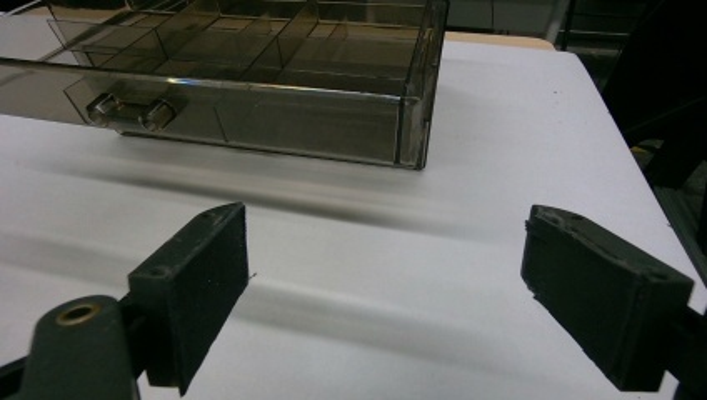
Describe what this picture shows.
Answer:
Two black gripper fingers reach over a white tabletop toward a smoky, see-through plastic container with divided compartments.
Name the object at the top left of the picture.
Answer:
It is a transparent, smoky-tinted plastic container with compartments.
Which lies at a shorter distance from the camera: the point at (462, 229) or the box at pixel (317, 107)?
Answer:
box at pixel (317, 107)
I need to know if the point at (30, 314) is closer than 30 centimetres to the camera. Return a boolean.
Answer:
True
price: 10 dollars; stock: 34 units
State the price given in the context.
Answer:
The price is 10 dollars.
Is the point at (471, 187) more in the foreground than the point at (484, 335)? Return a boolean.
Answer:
False
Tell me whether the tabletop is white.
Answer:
Yes, it is white.
